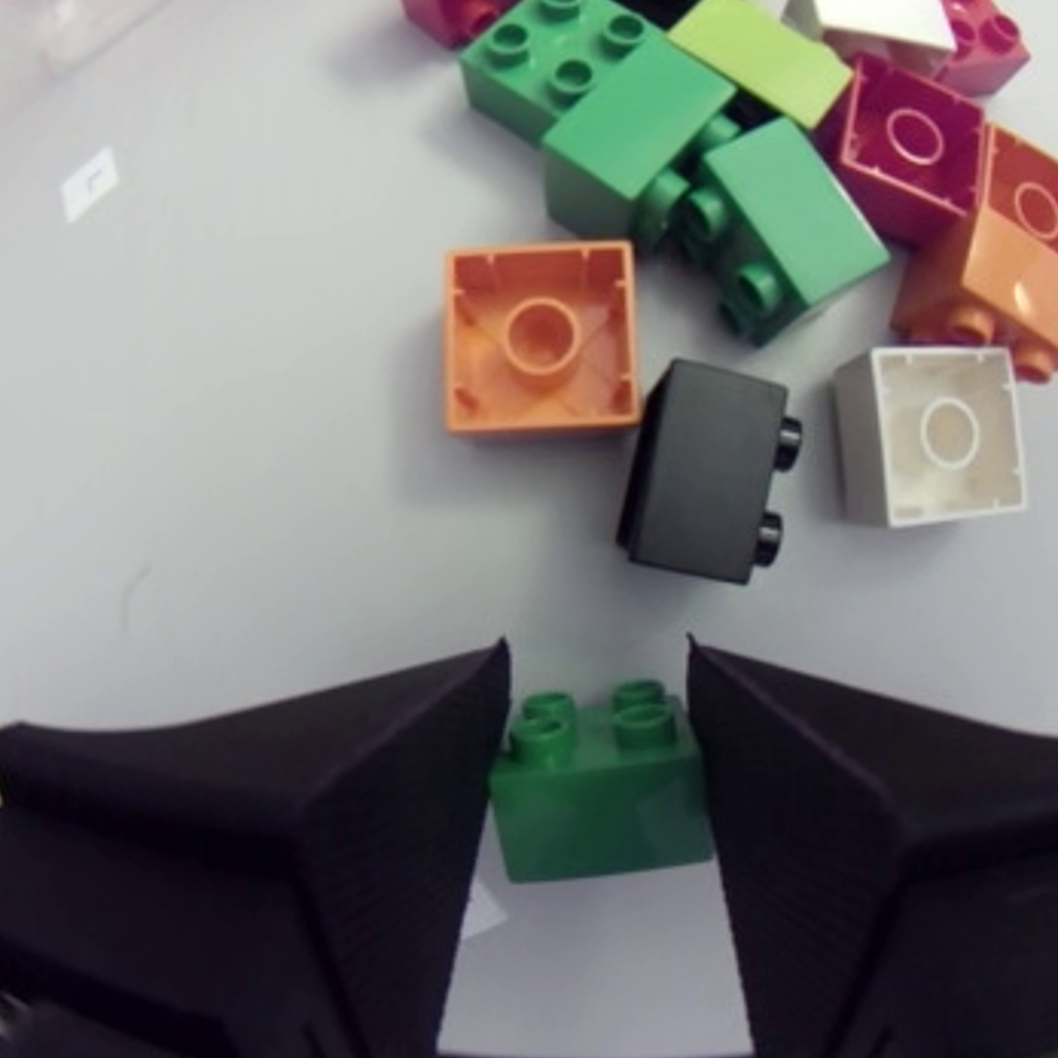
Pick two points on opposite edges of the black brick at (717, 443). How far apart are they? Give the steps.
Real span ≈ 3.1 cm
Edges: (691, 573), (733, 370)
Span in pixels = √((733 − 691)² + (573 − 370)²) = 207 px
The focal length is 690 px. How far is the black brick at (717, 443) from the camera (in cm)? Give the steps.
Depth = focal length × real span ÷ span in pixels = 690 × 3.1 ÷ 207 = 10.3 cm
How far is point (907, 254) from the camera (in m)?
0.137
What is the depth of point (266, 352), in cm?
13.2
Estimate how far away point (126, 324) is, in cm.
13.1
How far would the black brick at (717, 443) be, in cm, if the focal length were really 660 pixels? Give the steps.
Depth = focal length × real span ÷ span in pixels = 660 × 3.1 ÷ 207 = 9.9 cm
